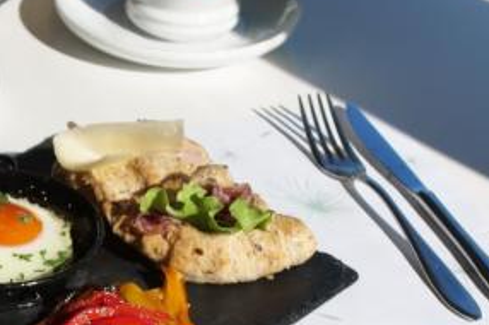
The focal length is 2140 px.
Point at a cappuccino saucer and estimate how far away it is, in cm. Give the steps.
Location: (130, 43)
Edge pixels: (55, 4), (289, 35)
Size in the image = √((289 - 55)² + (35 - 4)²) = 236 px
Physical size ≈ 14.7 cm
Distance = focal length × physical size / size in the image = 2140 × 14.7 / 236 = 133.3 cm
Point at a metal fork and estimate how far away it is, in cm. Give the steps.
Location: (354, 171)
Edge pixels: (300, 98), (474, 319)
Size in the image = √((474 - 300)² + (319 - 98)²) = 281 px
Physical size ≈ 15.8 cm
Distance = focal length × physical size / size in the image = 2140 × 15.8 / 281 = 120.3 cm
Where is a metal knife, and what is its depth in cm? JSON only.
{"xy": [436, 216], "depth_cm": 116.5}
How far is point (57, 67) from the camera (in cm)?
129.0
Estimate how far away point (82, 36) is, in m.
1.30
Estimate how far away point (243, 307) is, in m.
1.08
